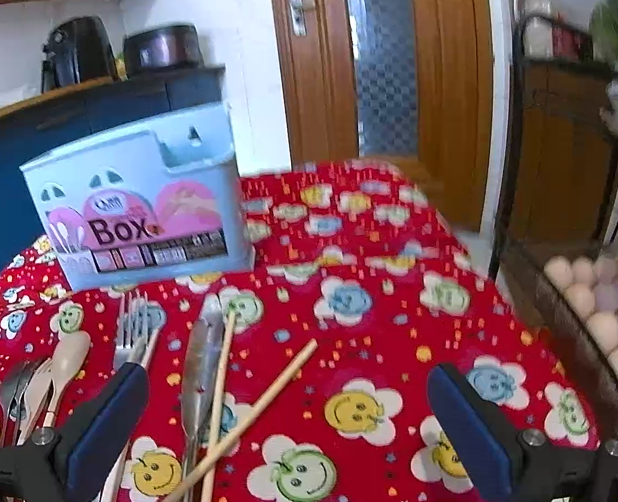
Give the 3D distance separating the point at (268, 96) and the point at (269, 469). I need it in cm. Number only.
145.1
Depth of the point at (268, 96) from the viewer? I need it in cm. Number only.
135.1
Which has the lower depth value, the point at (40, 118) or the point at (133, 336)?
point at (133, 336)
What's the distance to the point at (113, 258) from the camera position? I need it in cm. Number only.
25.3
